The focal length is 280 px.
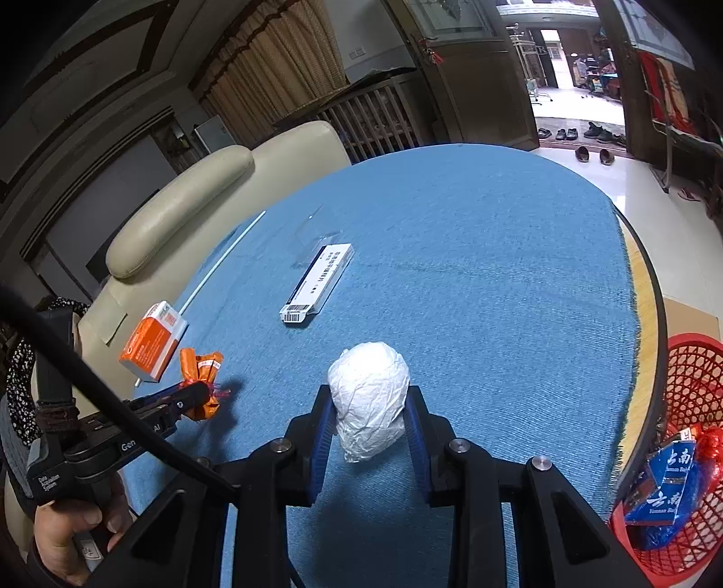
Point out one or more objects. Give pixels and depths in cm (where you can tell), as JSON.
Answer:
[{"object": "crumpled white paper ball", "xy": [368, 398], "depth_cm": 10.1}, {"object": "red mesh basket", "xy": [692, 376]}]

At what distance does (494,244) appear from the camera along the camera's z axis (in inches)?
10.09

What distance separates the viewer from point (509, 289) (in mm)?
212

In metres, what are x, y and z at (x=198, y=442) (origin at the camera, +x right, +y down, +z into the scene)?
(-0.183, 0.137, 0.243)

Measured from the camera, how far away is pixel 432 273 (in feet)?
0.873

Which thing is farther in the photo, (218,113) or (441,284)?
(218,113)

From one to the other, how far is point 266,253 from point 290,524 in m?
0.451

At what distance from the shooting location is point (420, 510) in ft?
0.435

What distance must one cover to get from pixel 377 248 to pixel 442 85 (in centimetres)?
166.7

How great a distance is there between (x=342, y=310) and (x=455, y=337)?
12.4cm

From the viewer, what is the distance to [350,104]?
1681mm

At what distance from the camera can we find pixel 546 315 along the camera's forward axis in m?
0.179

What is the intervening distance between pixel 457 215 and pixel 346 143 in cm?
221.8

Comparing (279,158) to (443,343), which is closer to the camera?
(443,343)

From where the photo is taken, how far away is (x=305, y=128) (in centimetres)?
81.4

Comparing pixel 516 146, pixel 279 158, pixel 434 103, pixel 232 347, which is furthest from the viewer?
pixel 516 146

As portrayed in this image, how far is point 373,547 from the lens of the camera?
12.5 cm

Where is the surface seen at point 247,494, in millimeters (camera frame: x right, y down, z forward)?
(-30, 45, 55)
